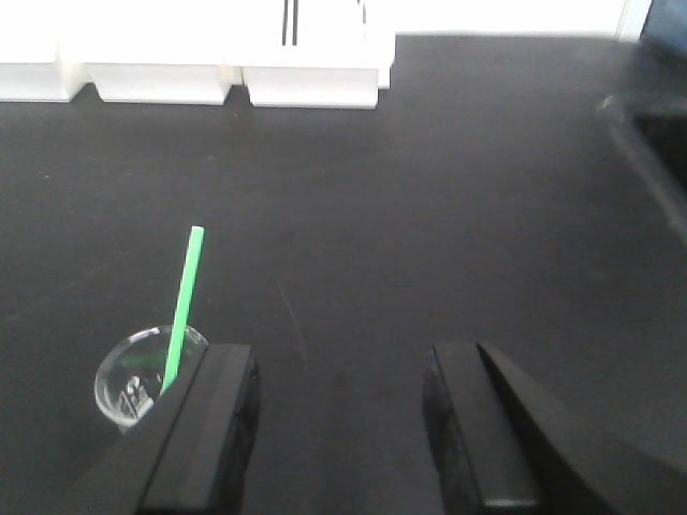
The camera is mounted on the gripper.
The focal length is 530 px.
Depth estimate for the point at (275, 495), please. Roughly 0.255m
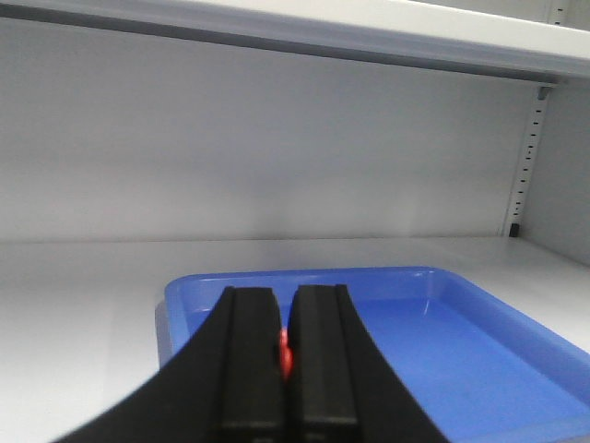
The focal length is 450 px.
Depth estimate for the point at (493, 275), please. Roughly 0.619m
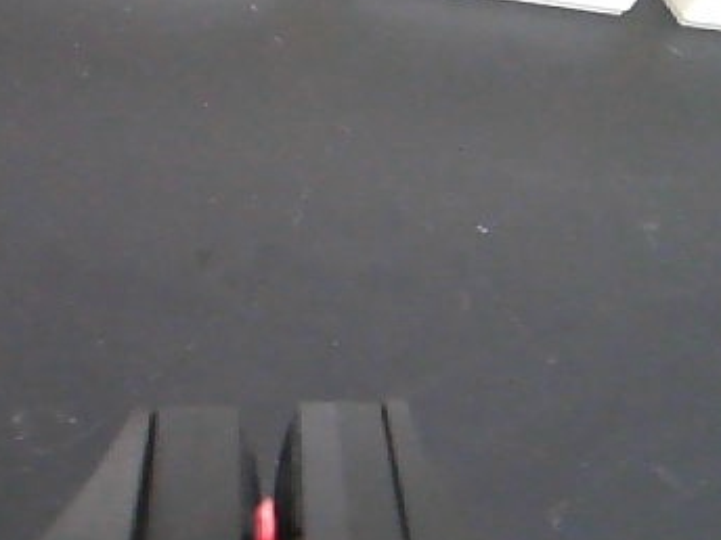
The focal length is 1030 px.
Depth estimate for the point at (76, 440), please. Roughly 0.249m
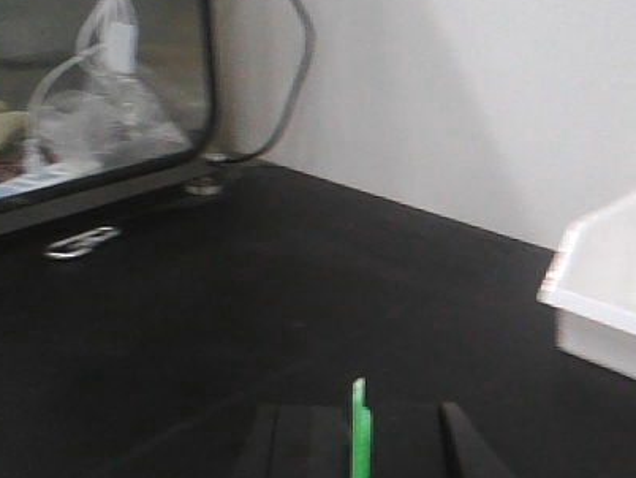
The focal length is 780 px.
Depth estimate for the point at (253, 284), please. Roughly 0.835m
